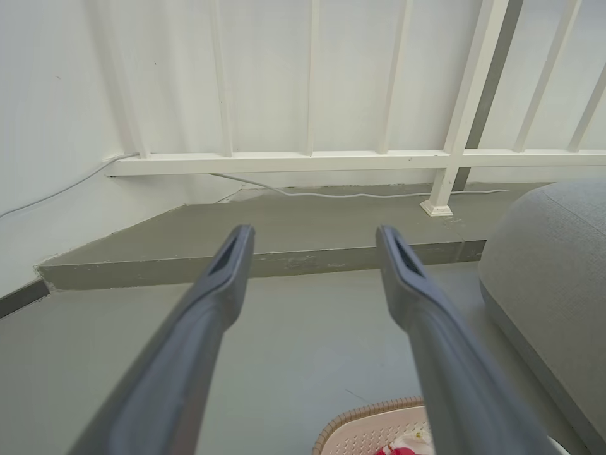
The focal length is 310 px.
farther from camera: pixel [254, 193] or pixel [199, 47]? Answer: pixel [254, 193]
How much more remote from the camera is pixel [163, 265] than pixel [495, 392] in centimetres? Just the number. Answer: 65.0
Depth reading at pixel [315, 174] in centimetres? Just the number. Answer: 102.5
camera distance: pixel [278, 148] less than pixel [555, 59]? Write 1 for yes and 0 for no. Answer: 0
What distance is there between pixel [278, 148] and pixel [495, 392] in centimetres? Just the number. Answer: 98.8
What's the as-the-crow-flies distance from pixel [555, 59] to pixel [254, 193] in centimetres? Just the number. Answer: 87.5
